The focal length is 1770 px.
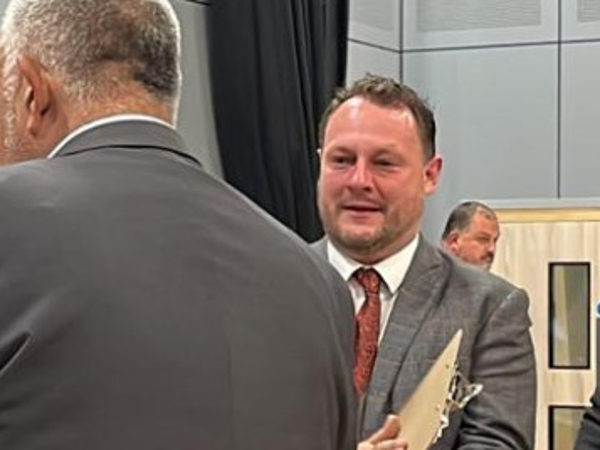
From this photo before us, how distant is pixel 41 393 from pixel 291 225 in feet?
26.6

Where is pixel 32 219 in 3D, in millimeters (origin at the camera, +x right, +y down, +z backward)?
(-264, -6, -1740)

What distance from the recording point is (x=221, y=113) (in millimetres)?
9555

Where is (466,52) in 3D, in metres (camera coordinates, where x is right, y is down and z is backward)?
(1.05, -1.09, -11.28)

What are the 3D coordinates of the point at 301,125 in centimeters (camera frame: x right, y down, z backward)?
(1, -55, -979)

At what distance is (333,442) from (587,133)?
29.9 ft

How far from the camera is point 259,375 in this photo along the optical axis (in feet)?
5.98

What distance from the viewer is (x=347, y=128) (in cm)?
307

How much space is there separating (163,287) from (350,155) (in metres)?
1.30

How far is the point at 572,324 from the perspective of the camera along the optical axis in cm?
1080

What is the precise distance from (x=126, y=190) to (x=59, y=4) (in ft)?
0.74

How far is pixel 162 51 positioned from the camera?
1930 mm

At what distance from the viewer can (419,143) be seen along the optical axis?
121 inches

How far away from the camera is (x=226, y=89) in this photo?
9529mm

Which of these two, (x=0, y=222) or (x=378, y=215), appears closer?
(x=0, y=222)

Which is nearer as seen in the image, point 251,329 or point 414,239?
point 251,329

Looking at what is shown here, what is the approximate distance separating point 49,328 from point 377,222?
4.45 feet

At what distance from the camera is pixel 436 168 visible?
3.14 m

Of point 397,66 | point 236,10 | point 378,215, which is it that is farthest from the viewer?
point 397,66

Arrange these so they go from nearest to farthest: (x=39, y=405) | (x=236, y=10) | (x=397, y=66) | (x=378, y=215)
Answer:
1. (x=39, y=405)
2. (x=378, y=215)
3. (x=236, y=10)
4. (x=397, y=66)

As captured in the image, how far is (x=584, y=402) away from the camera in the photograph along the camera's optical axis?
10.6 meters

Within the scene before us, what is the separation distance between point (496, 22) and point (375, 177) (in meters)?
8.35

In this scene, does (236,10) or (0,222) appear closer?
(0,222)
